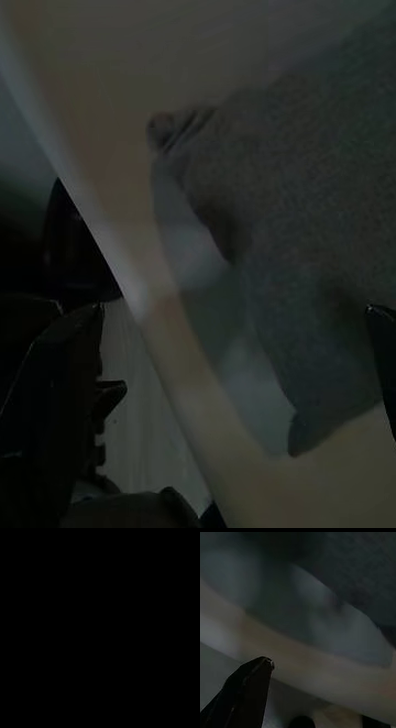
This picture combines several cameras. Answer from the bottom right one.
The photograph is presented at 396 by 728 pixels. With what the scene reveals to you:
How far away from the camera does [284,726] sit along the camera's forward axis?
622 millimetres

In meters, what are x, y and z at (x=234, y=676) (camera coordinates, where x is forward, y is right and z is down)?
(0.095, -0.020, 0.015)

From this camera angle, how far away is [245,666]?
10.2 cm

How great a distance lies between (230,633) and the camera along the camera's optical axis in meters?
0.221

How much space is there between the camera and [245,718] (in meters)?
0.085

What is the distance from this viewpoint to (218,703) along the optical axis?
83 millimetres

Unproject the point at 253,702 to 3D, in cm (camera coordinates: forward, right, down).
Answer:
(9.2, -1.4, 2.3)

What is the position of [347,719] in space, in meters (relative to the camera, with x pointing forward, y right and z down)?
(0.629, 0.112, 0.204)

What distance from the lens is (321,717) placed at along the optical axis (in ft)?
2.060

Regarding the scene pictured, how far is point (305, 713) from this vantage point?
631mm

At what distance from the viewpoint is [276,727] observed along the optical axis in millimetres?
617

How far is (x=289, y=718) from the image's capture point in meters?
0.627
